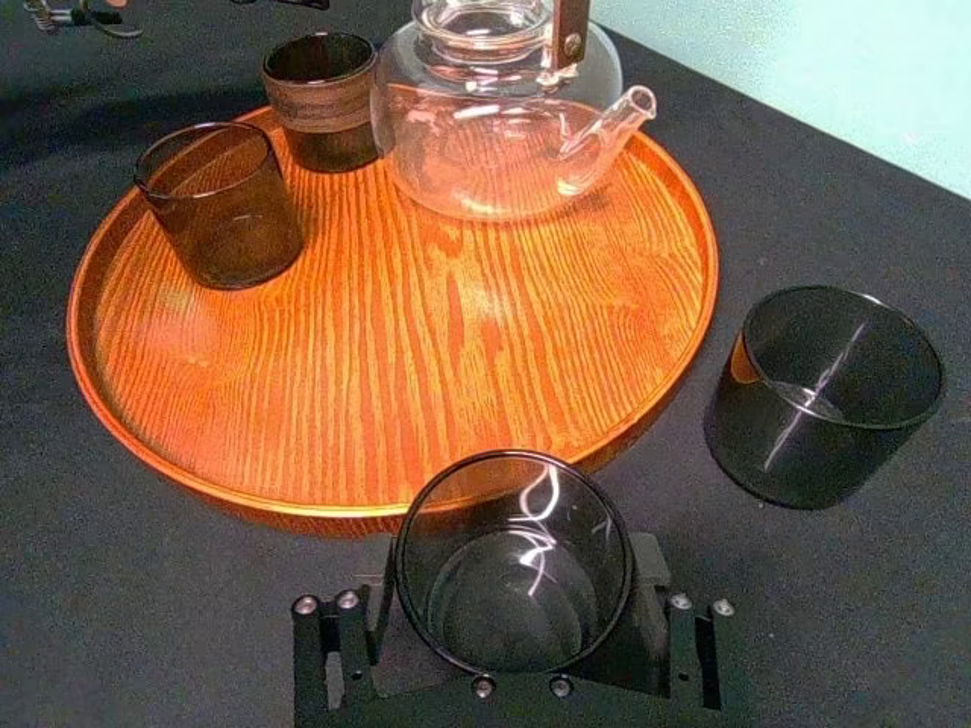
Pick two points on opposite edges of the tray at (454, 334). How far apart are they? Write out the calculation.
Real size ≈ 30.1 cm
Edge pixels: (69, 303), (700, 345)
Size in pixels = √((700 - 69)² + (345 - 303)²) = 632 px
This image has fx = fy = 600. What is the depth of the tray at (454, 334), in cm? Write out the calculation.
Distance = focal length × real size / size in pixels = 600 × 30.1 / 632 = 28.6 cm
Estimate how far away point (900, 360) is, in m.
0.215
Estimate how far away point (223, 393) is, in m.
0.271
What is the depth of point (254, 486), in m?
0.240
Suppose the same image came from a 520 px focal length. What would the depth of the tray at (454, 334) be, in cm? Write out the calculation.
Distance = focal length × real size / size in pixels = 520 × 30.1 / 632 = 24.8 cm
